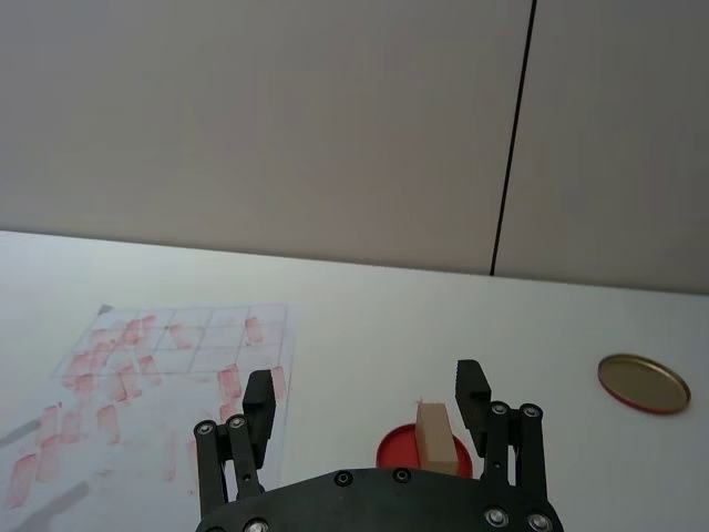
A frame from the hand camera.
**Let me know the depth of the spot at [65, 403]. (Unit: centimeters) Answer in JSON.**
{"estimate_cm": 35.0}

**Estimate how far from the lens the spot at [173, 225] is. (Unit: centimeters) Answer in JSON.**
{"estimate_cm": 55.6}

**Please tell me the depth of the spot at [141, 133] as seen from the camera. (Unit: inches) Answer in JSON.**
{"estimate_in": 19.7}

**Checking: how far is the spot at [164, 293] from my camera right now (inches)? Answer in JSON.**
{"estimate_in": 18.6}

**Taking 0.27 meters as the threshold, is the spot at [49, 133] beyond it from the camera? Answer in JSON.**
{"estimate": true}

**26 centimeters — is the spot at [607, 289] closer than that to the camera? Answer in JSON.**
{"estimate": false}

